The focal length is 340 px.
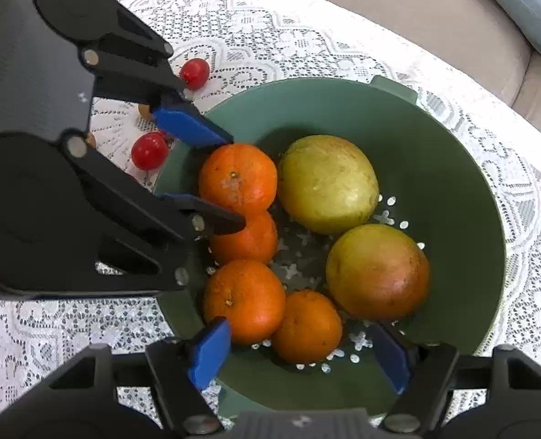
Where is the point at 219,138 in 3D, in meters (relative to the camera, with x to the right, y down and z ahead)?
(-0.028, -0.045, 0.184)

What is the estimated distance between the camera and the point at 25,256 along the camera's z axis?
0.220 feet

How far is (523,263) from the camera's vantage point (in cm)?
24.1

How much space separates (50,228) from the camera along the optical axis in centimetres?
7.7

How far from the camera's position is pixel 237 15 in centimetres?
36.8

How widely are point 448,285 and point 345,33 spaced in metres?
0.309

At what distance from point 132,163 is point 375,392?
25.1 centimetres

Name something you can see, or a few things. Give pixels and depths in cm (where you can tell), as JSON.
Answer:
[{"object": "lace-covered counter", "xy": [260, 38]}, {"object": "green colander bowl", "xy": [457, 192], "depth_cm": 19.4}]

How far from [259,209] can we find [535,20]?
0.548 metres

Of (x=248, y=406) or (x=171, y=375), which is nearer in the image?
(x=171, y=375)

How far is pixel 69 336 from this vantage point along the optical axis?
0.216m

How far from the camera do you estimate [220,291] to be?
0.179 meters

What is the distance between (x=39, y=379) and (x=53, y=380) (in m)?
0.206

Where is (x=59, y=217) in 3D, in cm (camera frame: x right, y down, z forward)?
(-5.8, -0.2, 8.1)

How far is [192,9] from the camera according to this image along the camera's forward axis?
377 millimetres

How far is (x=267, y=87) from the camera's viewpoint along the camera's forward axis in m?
0.203

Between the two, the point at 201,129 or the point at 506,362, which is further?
the point at 201,129

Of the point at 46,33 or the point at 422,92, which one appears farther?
the point at 422,92
